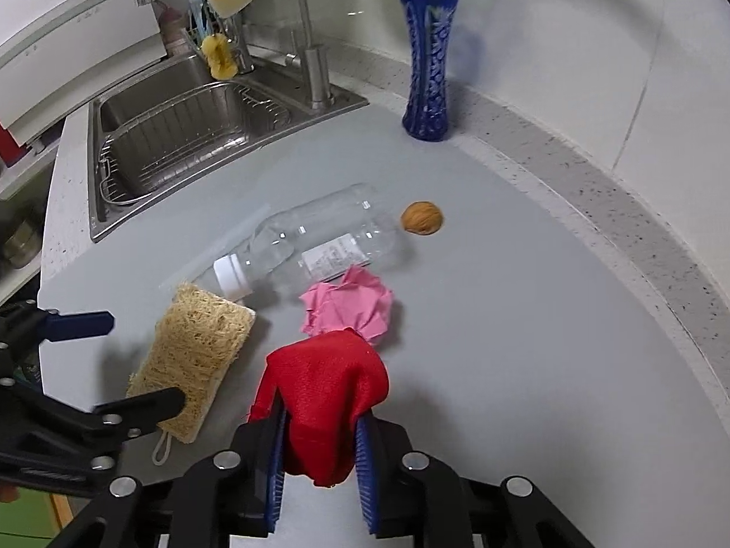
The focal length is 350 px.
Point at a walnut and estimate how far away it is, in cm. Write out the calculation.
Position in the image: (421, 218)
Endpoints: (408, 205), (435, 232)
Size in the image = √((435 − 408)² + (232 − 205)²) = 38 px
Physical size ≈ 3.2 cm
Depth = focal length × physical size ÷ size in the image = 350 × 3.2 ÷ 38 = 29.5 cm
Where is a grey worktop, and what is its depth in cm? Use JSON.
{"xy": [513, 397], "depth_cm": 19.8}
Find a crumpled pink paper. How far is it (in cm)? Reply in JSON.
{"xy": [354, 307], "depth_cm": 20.7}
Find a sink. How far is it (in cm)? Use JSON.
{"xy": [184, 134], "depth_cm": 59.5}
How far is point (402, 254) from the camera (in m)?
0.27
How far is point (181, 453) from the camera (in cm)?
20.7
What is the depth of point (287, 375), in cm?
9.8
